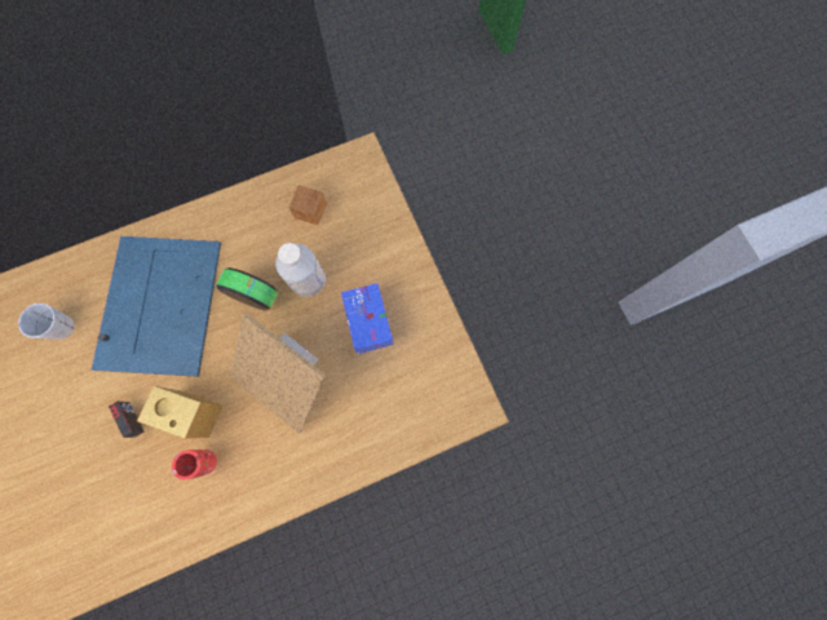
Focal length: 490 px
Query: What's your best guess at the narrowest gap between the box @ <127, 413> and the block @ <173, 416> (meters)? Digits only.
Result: 0.034
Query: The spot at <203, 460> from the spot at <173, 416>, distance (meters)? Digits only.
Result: 0.073
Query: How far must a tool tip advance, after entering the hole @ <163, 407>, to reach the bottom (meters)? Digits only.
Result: 0.009
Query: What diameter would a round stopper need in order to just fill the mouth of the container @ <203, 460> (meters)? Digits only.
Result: 0.030
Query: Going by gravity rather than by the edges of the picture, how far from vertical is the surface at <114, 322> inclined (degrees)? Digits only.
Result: 90
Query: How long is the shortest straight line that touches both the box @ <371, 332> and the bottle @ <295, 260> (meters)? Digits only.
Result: 0.042
